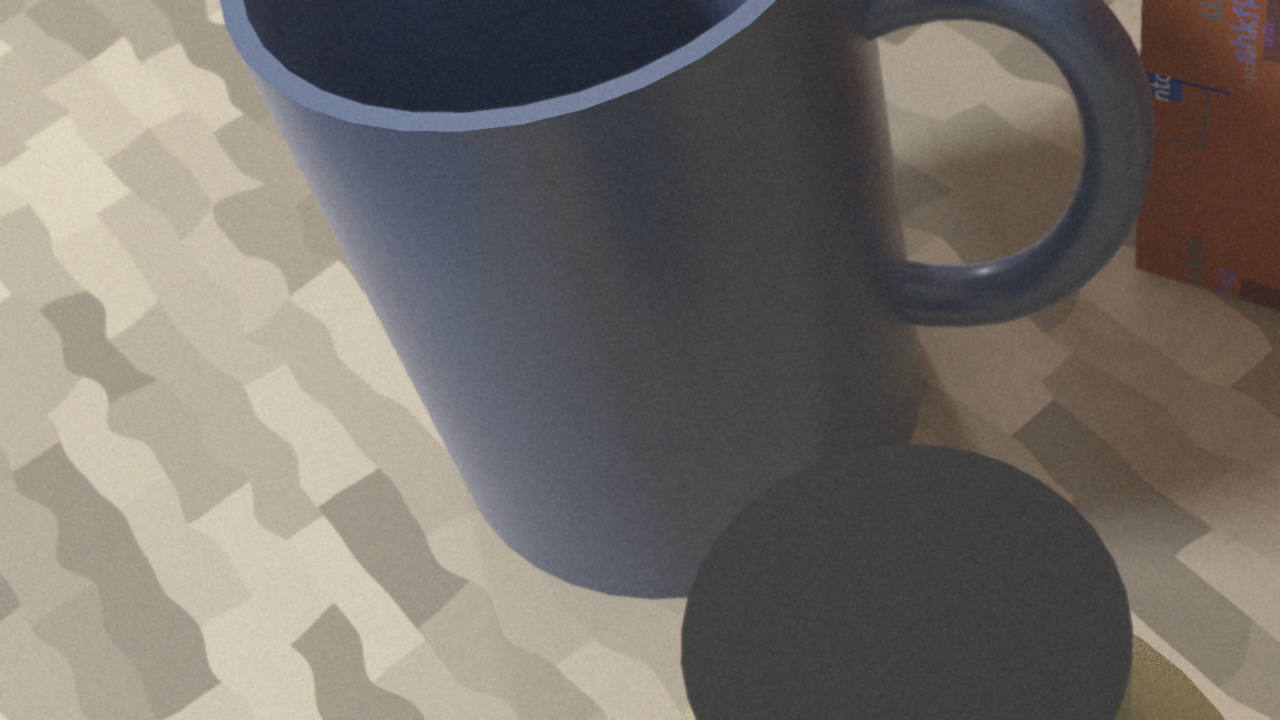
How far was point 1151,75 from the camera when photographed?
0.844ft

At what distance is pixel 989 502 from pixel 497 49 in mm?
180

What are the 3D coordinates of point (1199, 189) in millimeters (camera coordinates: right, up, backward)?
(89, 27, -270)

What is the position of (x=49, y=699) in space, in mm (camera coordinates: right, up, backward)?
(-100, -58, -287)

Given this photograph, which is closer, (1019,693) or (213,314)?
(1019,693)

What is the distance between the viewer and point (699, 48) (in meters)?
0.192

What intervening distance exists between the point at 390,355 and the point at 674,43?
0.082m

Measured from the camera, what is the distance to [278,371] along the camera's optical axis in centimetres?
32.3

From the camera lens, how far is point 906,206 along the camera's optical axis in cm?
31.5

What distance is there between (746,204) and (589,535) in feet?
0.236

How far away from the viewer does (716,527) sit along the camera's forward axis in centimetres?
25.8

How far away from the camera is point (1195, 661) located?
0.248 m

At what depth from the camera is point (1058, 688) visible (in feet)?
0.355

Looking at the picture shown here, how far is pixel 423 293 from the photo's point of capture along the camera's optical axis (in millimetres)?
223

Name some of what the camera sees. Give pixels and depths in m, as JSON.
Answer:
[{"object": "mug", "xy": [660, 239], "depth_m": 0.209}]

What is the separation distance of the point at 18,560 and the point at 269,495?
0.048 metres

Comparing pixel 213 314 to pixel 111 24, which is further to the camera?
pixel 111 24

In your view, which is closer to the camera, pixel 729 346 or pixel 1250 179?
pixel 729 346
